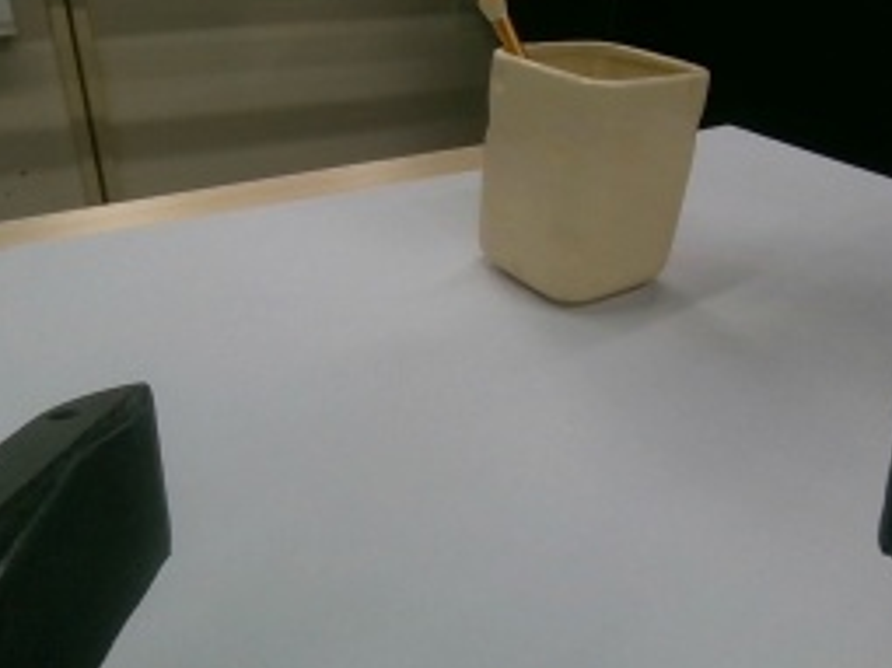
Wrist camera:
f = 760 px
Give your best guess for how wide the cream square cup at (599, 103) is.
about 9.8 cm
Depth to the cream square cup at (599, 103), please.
about 31.9 cm
